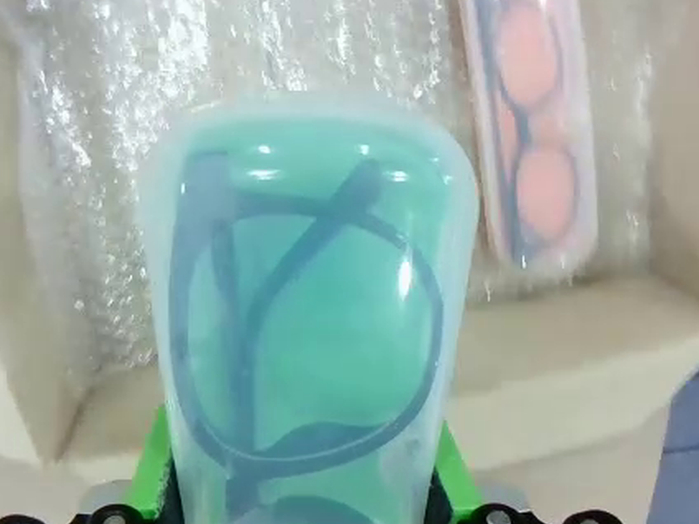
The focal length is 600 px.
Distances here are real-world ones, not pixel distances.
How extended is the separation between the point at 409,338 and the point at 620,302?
0.796 ft

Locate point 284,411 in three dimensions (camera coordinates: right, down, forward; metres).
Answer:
(-0.012, 0.027, 0.107)

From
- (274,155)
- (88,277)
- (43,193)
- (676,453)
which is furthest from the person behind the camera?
(676,453)

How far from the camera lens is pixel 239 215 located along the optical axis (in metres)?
0.097

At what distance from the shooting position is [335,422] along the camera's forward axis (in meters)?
0.108

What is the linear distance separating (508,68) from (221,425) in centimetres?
23.8

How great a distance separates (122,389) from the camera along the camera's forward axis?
290 mm

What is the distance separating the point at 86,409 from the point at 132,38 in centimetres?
18.9

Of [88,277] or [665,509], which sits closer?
[88,277]

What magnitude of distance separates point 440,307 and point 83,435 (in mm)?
220

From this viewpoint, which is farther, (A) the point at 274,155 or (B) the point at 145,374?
(B) the point at 145,374

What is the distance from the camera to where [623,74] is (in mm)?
310

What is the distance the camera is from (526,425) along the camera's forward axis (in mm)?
299

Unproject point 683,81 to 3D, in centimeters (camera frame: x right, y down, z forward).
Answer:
(18.4, -10.1, 28.4)

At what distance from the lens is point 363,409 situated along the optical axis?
0.108 meters

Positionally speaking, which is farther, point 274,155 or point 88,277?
point 88,277

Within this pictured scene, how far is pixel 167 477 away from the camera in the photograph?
113mm

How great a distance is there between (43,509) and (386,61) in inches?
14.50

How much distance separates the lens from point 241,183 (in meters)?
0.096

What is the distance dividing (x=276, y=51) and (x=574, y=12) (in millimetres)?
155

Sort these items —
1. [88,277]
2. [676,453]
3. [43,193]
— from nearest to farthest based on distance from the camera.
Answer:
[43,193], [88,277], [676,453]

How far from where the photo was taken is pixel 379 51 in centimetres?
29.2

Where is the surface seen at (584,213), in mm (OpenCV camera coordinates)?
(127, -27, 304)
